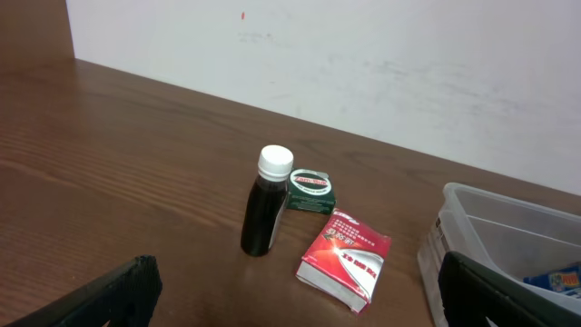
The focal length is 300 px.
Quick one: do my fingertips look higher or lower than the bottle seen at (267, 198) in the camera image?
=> lower
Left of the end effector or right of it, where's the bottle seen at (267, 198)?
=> left
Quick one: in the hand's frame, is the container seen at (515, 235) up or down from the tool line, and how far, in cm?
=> down 13.7 cm
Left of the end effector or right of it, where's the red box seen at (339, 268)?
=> right
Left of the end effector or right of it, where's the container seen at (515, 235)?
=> right
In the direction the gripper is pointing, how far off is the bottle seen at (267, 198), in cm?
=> 15.3 cm
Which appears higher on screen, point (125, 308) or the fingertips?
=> the fingertips
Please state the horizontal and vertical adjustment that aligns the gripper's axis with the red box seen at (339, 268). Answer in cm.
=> right 4.3 cm / down 13.1 cm
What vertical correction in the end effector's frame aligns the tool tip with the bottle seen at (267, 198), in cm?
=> down 7.1 cm
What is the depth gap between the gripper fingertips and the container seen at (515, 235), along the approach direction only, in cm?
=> 18.0 cm
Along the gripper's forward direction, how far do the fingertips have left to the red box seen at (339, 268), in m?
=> 0.128 m
